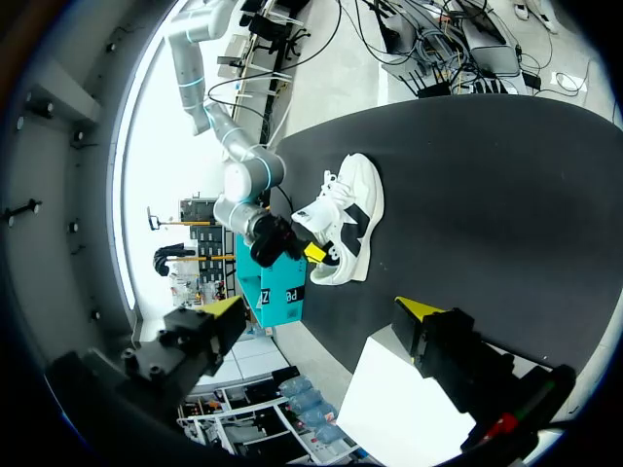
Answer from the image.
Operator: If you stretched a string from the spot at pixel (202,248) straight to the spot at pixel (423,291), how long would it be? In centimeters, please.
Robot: ~301.6 cm
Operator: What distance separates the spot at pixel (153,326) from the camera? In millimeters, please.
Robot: ~2613 mm
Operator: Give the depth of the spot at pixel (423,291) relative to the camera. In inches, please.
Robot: ~12.9 in
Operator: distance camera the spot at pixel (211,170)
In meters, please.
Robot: ~2.857 m
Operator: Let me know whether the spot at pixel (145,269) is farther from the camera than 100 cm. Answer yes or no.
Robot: yes
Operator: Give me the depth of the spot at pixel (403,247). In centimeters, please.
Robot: ~37.0 cm
